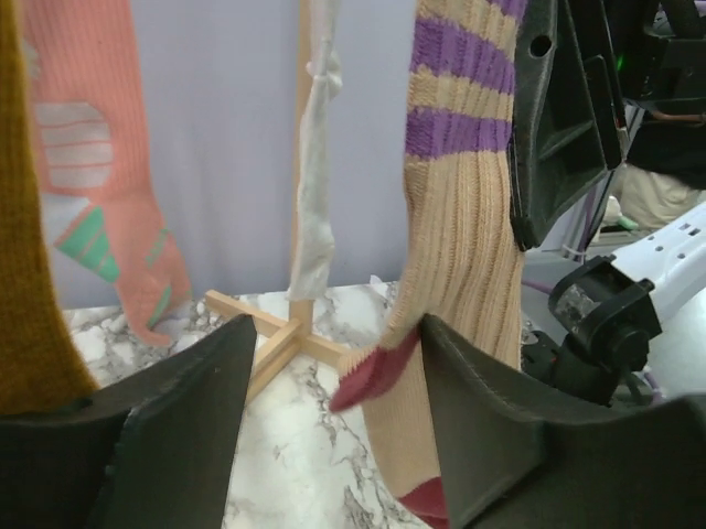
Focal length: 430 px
the spot at column 218, row 65 depth - 47.1 cm
lens-to-spot at column 569, row 34 distance - 17.7 cm
more remote of the spot at column 237, row 201 and the spot at column 472, row 78 - The spot at column 237, row 201
the spot at column 673, row 309 depth value - 37.9 cm
straight-line distance the spot at column 237, row 201 to the spot at column 472, row 78 - 45.8 cm
